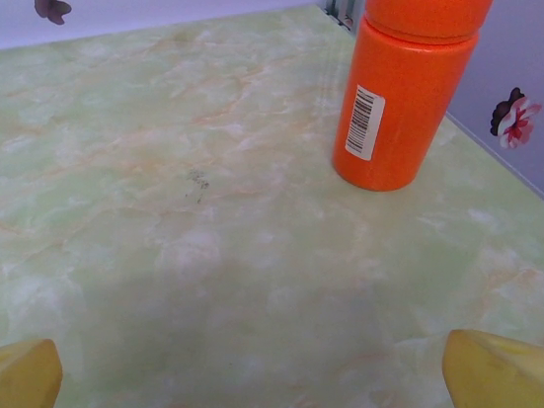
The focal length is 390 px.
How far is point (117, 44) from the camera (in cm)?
35.3
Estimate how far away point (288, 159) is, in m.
0.245
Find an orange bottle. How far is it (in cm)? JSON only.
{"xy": [414, 89], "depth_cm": 17.3}
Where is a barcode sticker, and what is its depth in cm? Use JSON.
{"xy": [364, 123], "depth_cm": 19.7}
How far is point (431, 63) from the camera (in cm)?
16.3
